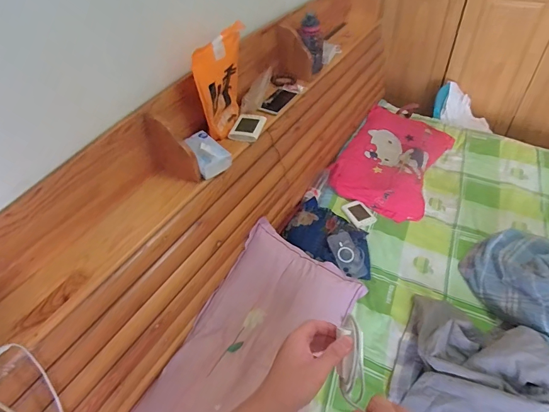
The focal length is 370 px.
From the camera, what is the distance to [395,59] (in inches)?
81.36

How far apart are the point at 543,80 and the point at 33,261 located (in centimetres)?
219.3

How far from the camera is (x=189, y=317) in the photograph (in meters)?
1.051

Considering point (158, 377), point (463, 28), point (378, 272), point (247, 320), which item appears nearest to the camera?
point (158, 377)

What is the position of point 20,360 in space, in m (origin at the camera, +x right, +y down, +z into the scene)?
(-0.483, 0.293, 0.698)

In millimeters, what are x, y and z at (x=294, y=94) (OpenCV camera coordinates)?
(72, -396, 1300)

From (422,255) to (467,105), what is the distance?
3.593 ft

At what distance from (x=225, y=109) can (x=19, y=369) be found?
2.717 ft

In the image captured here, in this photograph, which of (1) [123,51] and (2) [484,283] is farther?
(2) [484,283]

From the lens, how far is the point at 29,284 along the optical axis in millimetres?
817

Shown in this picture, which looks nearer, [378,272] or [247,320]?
[247,320]

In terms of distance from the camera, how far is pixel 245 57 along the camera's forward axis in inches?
47.65

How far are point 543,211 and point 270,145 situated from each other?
104.9 centimetres

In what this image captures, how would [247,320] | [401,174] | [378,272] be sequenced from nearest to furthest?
[247,320] < [378,272] < [401,174]

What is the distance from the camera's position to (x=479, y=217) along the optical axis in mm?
1385

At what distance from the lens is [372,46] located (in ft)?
5.531

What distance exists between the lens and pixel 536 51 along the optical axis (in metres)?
1.729

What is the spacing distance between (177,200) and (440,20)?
65.85 inches

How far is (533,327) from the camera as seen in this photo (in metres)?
0.969

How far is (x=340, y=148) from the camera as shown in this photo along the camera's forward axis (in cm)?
164.1

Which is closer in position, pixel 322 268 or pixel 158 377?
pixel 158 377

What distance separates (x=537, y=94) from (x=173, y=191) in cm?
185.2

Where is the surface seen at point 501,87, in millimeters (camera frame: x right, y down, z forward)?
(1205, -627, 1950)
